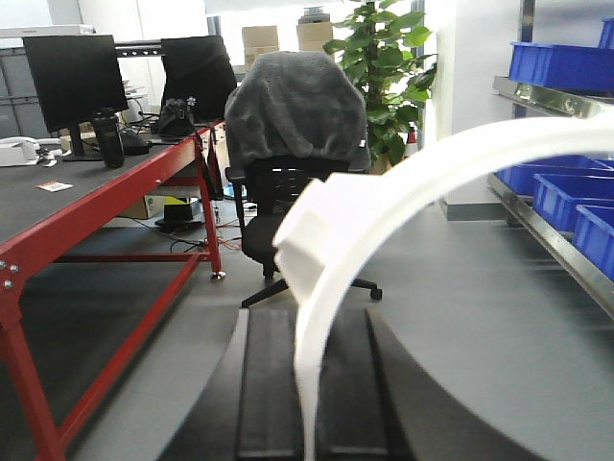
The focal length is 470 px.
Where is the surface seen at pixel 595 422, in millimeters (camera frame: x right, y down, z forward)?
(868, 626, 1442)

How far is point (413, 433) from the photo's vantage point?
0.213 feet

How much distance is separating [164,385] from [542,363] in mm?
1352

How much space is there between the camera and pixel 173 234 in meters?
2.964

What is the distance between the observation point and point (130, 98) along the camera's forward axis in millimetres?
2440

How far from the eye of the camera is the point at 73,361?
188.0cm

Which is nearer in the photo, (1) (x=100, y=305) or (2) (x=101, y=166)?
(2) (x=101, y=166)

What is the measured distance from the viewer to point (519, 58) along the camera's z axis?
209.6cm

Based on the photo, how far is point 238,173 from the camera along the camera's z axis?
1938mm

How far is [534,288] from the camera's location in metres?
2.144

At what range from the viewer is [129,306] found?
2.237m

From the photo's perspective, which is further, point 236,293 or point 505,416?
point 236,293

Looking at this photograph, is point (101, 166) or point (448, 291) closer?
point (101, 166)

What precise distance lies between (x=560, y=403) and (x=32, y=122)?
7.753 feet

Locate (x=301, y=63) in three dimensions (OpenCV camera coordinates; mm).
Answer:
(-24, -664, 2100)

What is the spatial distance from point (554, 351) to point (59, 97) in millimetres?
1998

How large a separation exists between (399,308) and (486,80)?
4.372ft

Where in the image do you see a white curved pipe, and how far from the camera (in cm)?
(403, 192), 8.1 cm
